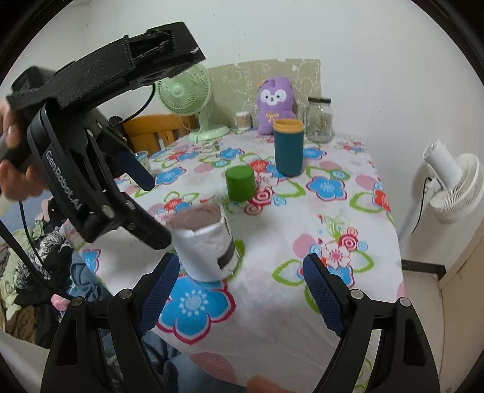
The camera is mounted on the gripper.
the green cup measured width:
0.05 m.
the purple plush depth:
0.55 m.
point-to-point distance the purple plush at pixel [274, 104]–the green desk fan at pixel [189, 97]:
0.29 m.
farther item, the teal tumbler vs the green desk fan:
The green desk fan.
